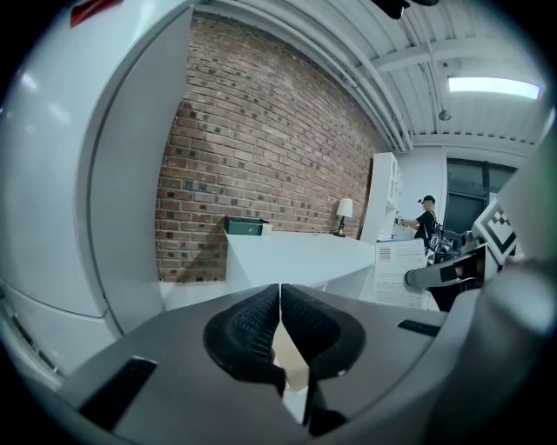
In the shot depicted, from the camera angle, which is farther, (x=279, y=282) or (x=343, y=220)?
(x=343, y=220)

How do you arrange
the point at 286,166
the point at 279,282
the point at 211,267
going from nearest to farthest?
the point at 279,282, the point at 211,267, the point at 286,166

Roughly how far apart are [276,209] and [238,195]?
31.2cm

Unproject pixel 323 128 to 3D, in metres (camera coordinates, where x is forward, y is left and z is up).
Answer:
(1.111, -0.413, 0.925)

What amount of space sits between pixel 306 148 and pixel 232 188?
72.7 cm

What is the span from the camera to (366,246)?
3.569 feet

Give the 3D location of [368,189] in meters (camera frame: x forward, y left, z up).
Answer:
(1.806, -1.359, 0.504)

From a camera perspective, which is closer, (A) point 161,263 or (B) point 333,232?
(A) point 161,263

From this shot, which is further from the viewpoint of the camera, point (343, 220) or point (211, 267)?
point (343, 220)

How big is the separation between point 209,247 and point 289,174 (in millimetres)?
796

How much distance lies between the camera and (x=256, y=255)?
1.689 ft

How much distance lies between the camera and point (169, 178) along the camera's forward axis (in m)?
0.59

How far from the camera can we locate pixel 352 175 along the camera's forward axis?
58.66 inches

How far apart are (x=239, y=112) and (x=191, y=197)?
64.3cm

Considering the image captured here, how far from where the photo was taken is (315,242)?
3.053ft

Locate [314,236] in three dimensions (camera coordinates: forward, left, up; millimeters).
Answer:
(1107, -285, -136)

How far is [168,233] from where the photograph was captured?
640mm

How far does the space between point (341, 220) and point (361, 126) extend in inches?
58.10

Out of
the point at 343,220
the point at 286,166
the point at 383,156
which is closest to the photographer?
the point at 286,166

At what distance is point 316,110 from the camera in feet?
3.37

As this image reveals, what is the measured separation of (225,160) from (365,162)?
1.88 meters

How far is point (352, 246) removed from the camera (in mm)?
998

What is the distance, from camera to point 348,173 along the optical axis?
1.45 m
